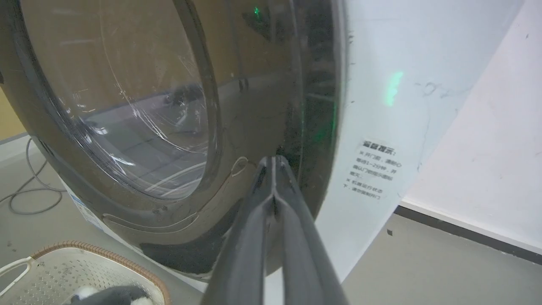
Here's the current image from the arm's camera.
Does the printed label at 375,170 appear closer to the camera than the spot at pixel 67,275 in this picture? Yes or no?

Yes

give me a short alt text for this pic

gripper in front of a washer-like machine's round door

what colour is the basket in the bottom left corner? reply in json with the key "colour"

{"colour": "beige"}

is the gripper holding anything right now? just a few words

nothing, the jaws look empty

